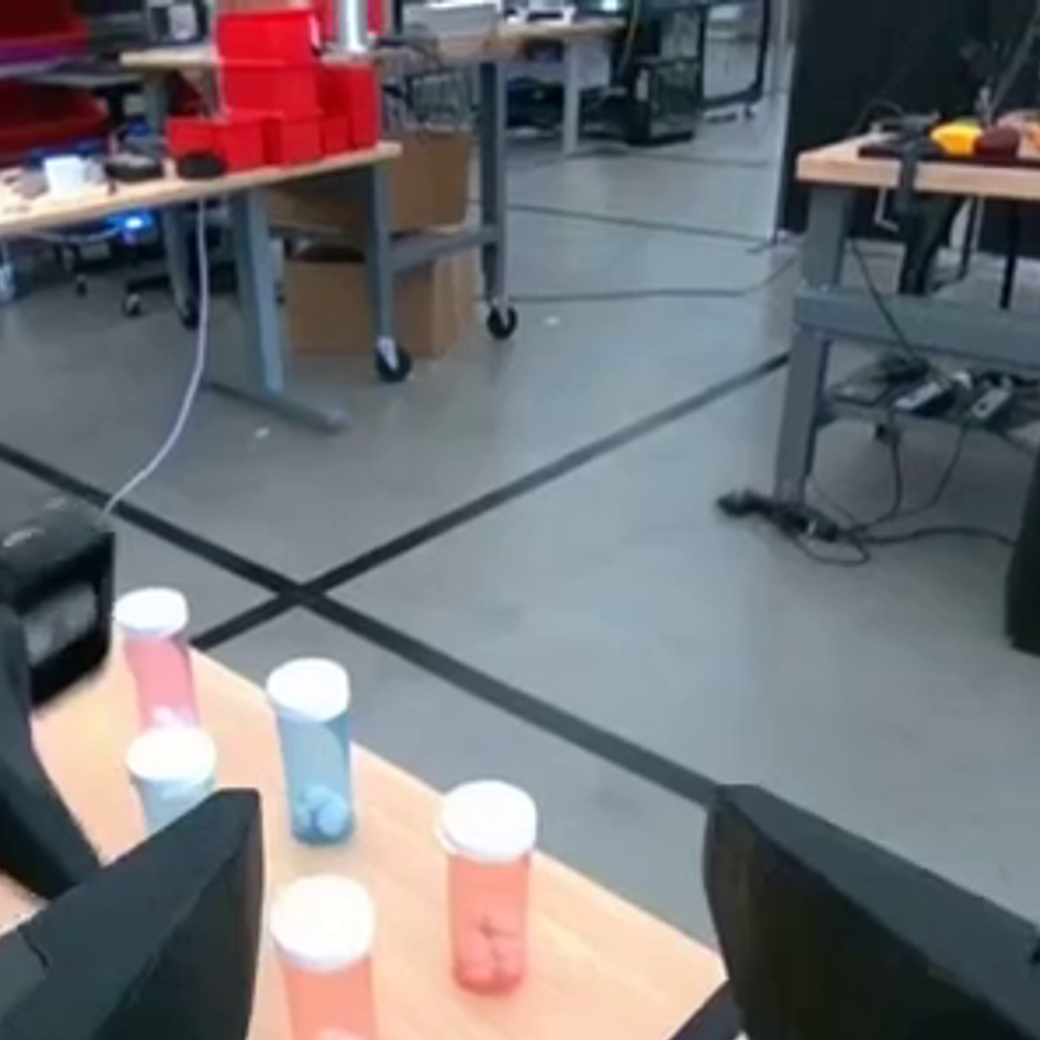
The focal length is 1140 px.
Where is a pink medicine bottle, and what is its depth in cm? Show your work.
Position in the image: (323, 908)
Opposite edges: (284, 992), (371, 989)
Size in pixels = sqrt((371 - 284)^2 + (992 - 989)^2) = 87 px
Actual size: about 2.2 cm
Depth = focal length * actual size / size in pixels = 1140 * 2.2 / 87 = 28.8 cm
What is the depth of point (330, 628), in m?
2.518
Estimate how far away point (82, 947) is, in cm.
7.1
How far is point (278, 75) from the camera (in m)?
2.902
